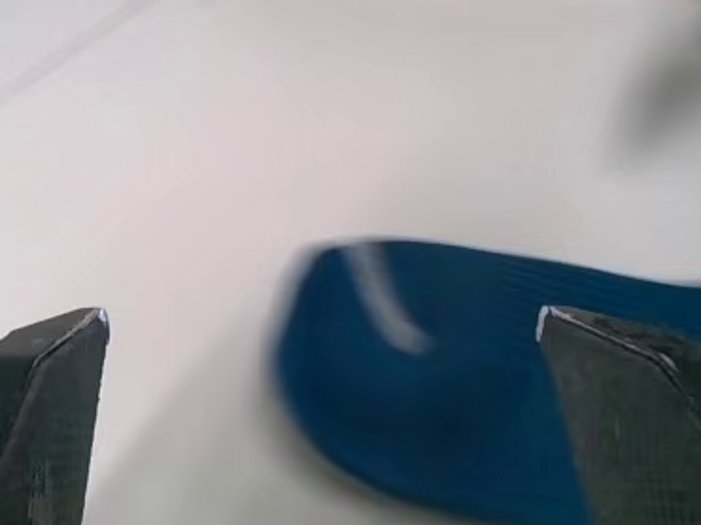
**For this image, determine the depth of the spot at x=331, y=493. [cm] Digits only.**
16.2

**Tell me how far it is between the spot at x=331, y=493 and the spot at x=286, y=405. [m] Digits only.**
0.024

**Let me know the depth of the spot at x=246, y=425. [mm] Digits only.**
174

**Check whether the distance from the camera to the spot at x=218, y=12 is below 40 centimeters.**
yes

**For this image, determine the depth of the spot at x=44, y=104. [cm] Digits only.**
27.8

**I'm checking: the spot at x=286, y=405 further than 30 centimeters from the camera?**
no

